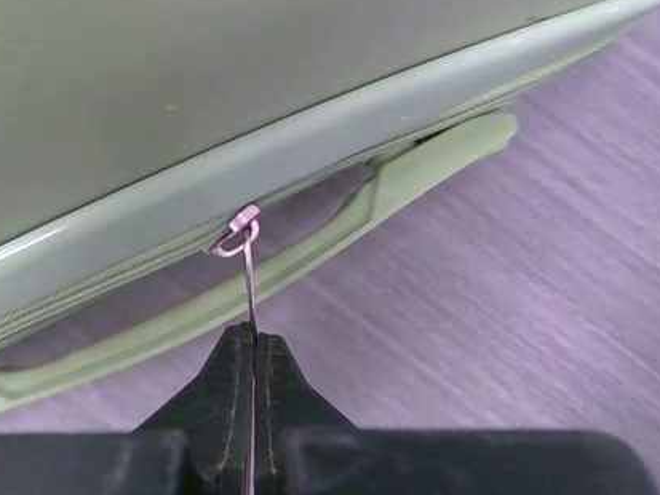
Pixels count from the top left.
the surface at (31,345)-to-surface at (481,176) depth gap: 46mm
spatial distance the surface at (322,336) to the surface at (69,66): 192mm
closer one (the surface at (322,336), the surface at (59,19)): the surface at (59,19)
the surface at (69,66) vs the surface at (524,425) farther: the surface at (524,425)
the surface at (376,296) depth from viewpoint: 257mm
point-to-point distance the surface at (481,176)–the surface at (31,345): 193mm
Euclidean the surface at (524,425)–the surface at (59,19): 247mm
